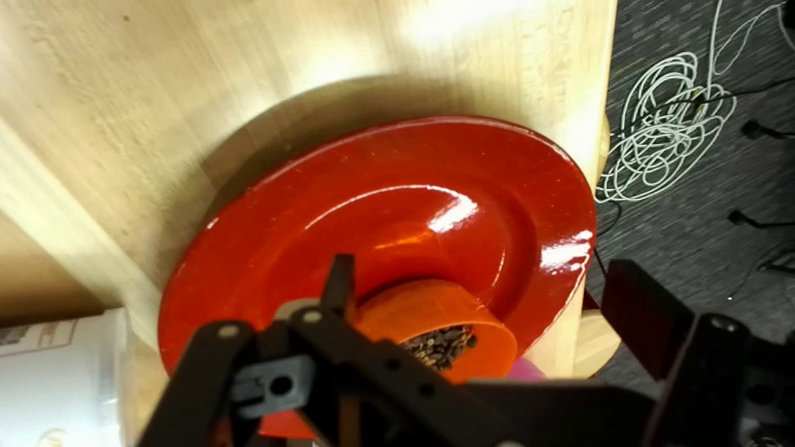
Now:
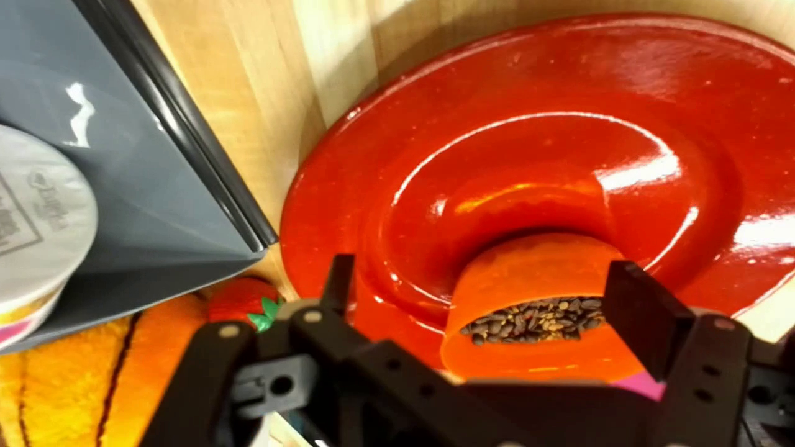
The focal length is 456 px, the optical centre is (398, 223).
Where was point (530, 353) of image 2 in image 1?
hidden
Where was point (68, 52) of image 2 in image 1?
out of view
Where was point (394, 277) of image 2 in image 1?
hidden
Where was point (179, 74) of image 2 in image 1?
out of view
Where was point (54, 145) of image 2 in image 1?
out of view
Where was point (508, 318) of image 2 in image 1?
hidden
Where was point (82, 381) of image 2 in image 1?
out of view
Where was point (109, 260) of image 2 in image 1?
out of view
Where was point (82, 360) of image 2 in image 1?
out of view
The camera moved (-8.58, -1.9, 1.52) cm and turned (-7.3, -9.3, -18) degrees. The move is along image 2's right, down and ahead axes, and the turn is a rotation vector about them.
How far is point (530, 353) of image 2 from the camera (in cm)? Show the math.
Same point in image 1: hidden, so can't triangulate
Depth: about 31.0 cm
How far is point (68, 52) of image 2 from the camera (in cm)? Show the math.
Same point in image 1: out of view, so can't triangulate
Depth: about 17.8 cm
